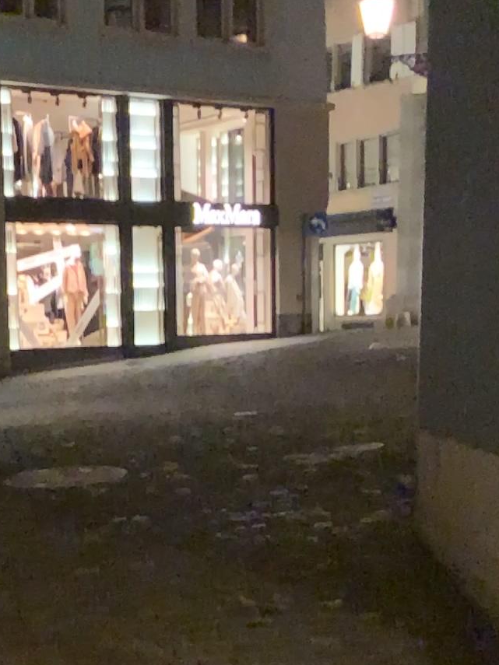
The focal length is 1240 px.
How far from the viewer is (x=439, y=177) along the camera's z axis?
474 cm

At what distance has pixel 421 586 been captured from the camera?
4.52m

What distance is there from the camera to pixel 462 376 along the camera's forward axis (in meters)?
4.64

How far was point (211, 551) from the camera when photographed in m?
4.94

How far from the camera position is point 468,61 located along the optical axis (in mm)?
4556
